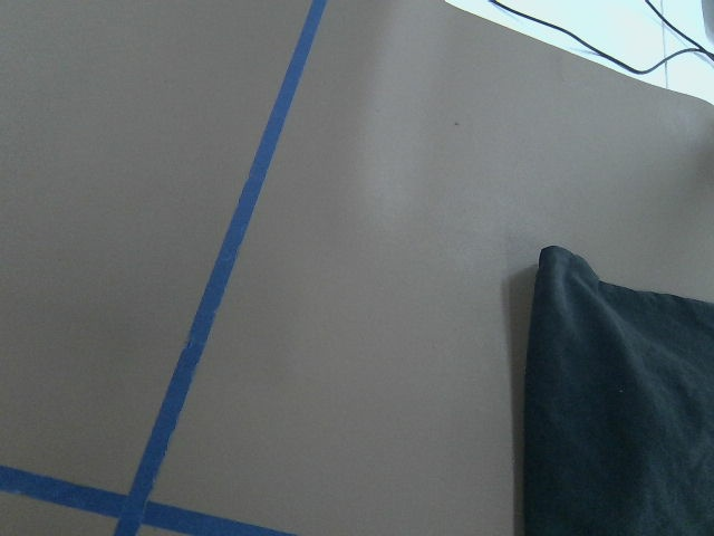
By my estimate, the surface at (336, 19) is 14.9 inches from the camera.
Straight-line distance, the surface at (97, 18) to the surface at (389, 59): 7.7 inches.
Given the surface at (204, 283) and the surface at (97, 18), the farther one from the lens is the surface at (97, 18).
Taking depth into account, the surface at (204, 283) and the surface at (451, 485) are 6.8 inches apart.
The surface at (102, 395) lies at roughly 9.9 inches from the camera.
